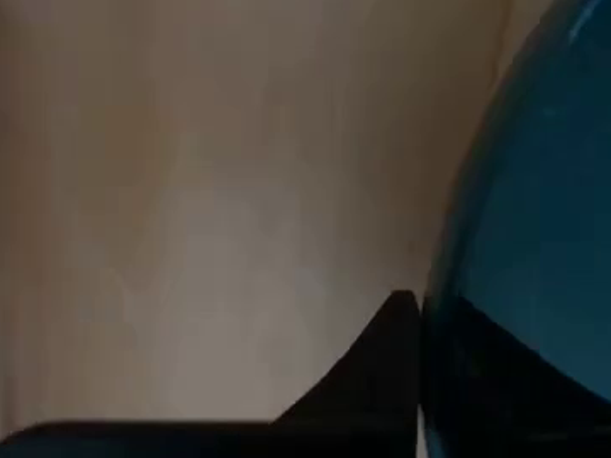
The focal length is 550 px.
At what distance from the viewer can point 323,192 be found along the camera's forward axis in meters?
0.168

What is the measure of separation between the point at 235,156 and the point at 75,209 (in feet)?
0.144

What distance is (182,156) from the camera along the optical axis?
15.6 centimetres

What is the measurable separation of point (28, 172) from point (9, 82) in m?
0.022

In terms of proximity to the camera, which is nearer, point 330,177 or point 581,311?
point 581,311

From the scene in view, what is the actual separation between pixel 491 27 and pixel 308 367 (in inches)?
4.93

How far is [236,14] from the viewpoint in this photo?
14.6cm

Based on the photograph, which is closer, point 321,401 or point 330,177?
point 321,401

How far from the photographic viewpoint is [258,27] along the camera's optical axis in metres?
0.148

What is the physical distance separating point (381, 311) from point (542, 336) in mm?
47

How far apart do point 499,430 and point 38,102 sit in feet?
0.434

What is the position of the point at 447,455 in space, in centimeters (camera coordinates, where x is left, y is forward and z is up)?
(-2.3, 8.7, -3.7)

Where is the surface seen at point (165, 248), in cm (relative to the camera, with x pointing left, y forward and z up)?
(3.9, 16.4, -0.6)

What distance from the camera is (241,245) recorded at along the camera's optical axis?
6.64 inches

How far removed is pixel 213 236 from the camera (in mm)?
166

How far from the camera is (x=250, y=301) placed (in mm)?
176

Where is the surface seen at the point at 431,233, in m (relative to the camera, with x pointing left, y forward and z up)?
(-0.043, 0.181, -0.001)

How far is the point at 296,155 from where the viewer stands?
16.3 centimetres

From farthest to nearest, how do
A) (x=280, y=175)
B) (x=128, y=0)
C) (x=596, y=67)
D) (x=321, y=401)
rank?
(x=280, y=175) → (x=128, y=0) → (x=596, y=67) → (x=321, y=401)

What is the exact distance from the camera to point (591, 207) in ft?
0.364

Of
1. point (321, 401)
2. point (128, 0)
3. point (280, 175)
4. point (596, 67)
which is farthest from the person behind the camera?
point (280, 175)

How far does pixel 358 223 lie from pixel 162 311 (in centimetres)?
6.5
